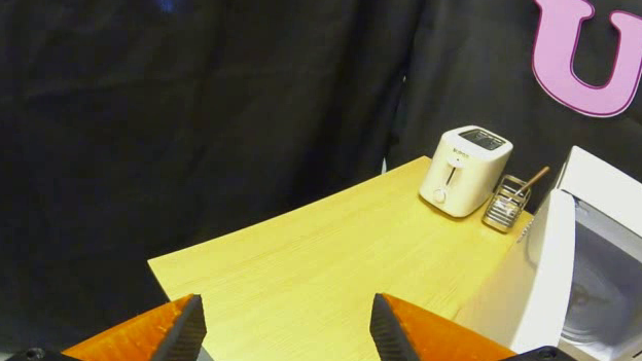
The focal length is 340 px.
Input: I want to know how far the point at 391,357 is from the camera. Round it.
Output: About 11 cm from the camera.
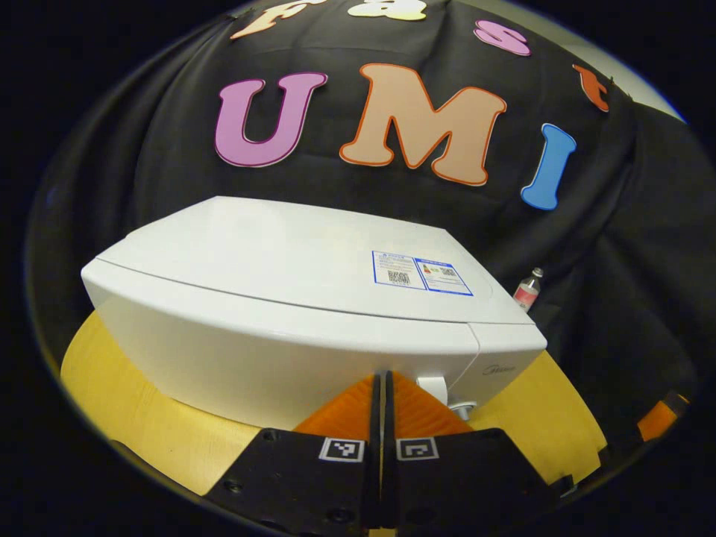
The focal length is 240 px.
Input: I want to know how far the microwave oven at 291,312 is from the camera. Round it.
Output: About 13 cm from the camera.
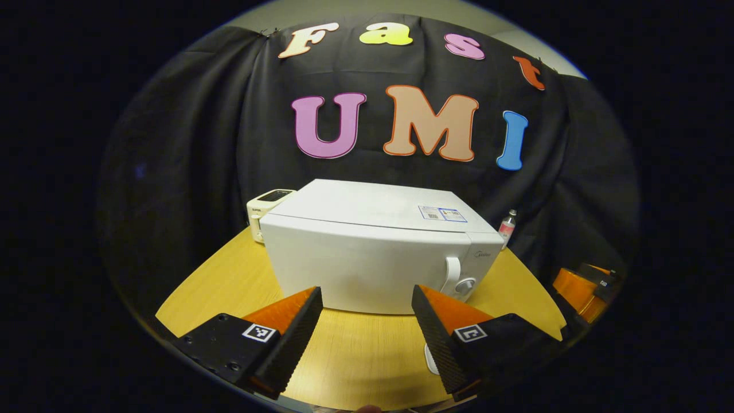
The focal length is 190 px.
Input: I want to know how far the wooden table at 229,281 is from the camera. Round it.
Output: About 35 cm from the camera.
